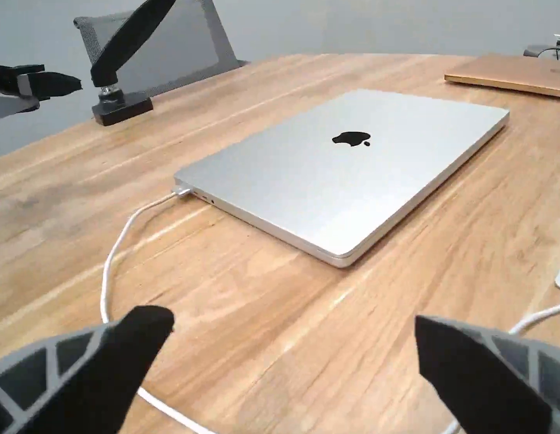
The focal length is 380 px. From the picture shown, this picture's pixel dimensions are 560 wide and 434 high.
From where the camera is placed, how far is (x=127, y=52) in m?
0.652

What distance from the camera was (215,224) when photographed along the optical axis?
0.324 metres

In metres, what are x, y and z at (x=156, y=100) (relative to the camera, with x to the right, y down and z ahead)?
(-0.246, -0.233, 0.743)

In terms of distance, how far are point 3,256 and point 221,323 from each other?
0.250 metres

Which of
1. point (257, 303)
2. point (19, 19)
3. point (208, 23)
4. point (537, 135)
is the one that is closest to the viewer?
point (257, 303)

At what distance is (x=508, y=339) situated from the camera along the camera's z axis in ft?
0.259

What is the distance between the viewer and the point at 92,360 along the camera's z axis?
76 millimetres

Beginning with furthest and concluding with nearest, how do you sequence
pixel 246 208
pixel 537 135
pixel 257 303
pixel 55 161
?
pixel 55 161 > pixel 537 135 > pixel 246 208 > pixel 257 303

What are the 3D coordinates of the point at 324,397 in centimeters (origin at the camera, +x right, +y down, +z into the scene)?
(2.1, 8.7, 17.8)

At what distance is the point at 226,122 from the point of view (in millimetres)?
556

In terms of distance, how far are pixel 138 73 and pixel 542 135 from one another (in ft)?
3.477

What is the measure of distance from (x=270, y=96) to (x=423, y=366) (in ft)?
1.942

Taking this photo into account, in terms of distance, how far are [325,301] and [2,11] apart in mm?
1932

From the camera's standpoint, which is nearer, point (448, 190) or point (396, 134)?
point (448, 190)

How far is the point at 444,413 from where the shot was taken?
16.0 cm

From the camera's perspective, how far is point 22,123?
1.628 metres

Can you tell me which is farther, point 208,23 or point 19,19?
point 19,19

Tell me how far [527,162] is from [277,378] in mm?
302

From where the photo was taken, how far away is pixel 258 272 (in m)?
0.263

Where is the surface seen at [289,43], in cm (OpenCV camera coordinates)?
(5.7, -115.7, 247.0)

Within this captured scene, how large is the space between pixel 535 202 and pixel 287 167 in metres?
0.212

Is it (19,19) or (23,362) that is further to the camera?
(19,19)

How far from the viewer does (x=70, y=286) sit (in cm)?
28.0
